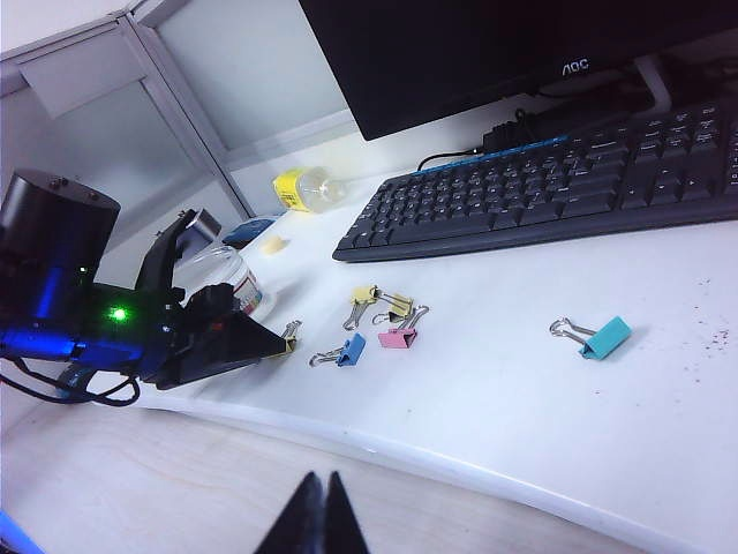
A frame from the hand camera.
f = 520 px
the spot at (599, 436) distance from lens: 9.9 in.
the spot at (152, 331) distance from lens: 14.4 in.
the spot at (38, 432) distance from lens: 27.3 in.
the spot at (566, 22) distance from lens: 17.6 in.
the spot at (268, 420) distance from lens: 15.8 in.
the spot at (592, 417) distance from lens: 10.4 in.
